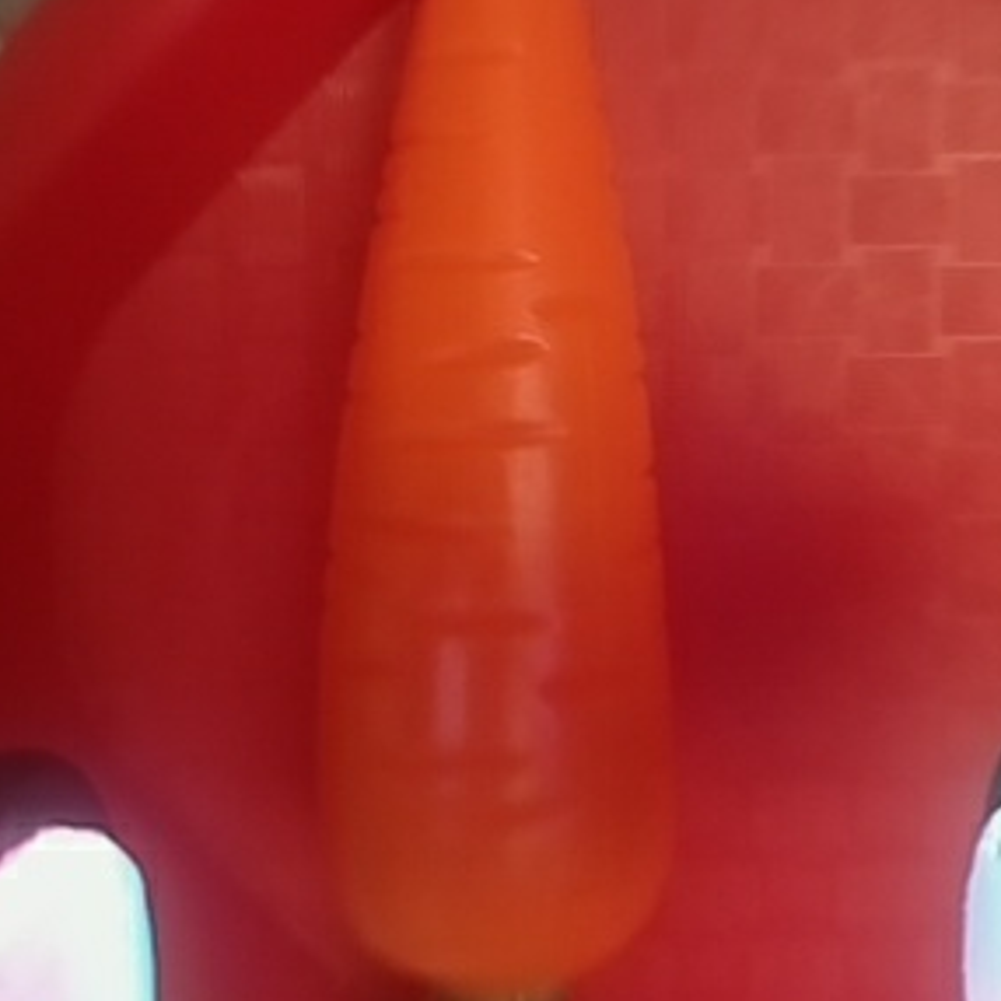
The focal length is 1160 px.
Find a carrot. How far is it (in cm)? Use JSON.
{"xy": [495, 673], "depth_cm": 9.1}
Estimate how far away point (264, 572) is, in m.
0.113
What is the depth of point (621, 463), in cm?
9.8
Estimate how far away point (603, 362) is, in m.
0.098
